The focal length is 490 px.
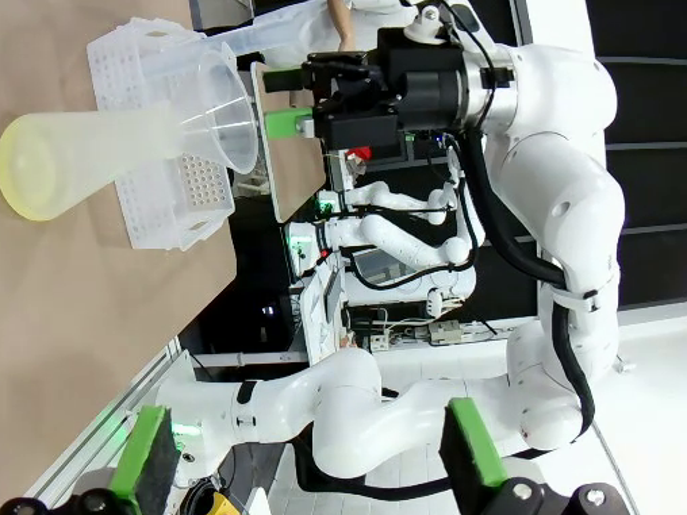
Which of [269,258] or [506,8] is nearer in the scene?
[269,258]

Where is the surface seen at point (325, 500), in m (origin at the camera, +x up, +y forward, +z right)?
(-1.620, 2.993, -0.104)

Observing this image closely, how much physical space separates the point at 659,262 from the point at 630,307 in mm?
561

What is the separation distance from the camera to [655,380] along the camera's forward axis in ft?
11.396

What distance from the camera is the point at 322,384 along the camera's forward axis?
0.783 m

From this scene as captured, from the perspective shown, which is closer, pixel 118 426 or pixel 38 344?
pixel 38 344

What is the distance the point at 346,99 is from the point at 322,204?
220.1 cm

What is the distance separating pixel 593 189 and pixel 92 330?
50.6 centimetres

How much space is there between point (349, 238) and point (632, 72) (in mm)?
3843

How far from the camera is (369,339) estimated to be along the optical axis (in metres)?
4.557

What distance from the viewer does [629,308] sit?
4503 millimetres

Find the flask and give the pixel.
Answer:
[103,156]

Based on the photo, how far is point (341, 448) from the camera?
672mm

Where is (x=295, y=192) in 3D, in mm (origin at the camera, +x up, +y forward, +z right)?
(274, 2042, -200)

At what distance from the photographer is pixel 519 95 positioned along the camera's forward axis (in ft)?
1.341

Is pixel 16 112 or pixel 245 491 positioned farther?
pixel 245 491

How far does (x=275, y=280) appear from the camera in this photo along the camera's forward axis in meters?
1.941

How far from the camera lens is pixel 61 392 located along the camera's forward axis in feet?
1.330
